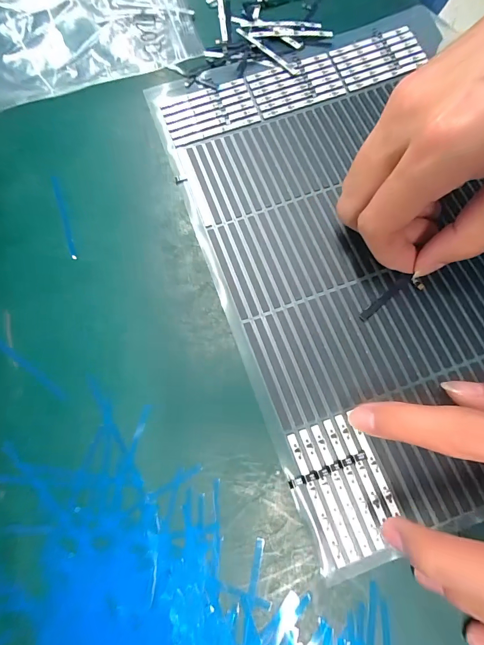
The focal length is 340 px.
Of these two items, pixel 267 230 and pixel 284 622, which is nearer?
pixel 284 622

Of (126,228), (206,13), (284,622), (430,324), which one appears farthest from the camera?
(206,13)

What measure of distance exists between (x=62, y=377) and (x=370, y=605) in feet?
0.595

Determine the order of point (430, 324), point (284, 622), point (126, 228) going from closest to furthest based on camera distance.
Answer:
point (284, 622) < point (430, 324) < point (126, 228)

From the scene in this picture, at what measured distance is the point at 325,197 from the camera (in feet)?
0.700

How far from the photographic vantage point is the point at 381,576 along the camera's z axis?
0.155 meters

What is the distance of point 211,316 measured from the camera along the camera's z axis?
19.2 cm

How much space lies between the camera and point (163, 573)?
0.155 meters

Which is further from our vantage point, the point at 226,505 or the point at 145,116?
the point at 145,116

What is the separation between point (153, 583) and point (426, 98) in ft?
0.783

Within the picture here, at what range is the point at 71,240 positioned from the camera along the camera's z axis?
0.207 m

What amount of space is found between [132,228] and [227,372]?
0.350ft

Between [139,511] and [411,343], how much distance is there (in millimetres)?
164

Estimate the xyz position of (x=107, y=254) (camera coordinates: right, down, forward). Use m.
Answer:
(-0.080, -0.041, 0.203)

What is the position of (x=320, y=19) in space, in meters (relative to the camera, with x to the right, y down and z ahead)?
(0.059, -0.226, 0.254)

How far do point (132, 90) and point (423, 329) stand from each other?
0.245 meters

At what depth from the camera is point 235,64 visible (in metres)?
0.241

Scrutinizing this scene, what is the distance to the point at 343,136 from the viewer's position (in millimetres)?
226

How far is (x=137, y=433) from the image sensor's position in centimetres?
17.3

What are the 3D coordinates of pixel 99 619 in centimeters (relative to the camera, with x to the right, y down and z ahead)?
(-6.3, 13.2, 15.1)

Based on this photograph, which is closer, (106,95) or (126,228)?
(126,228)

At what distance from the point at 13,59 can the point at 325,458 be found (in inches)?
12.70

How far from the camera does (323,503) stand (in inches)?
6.34
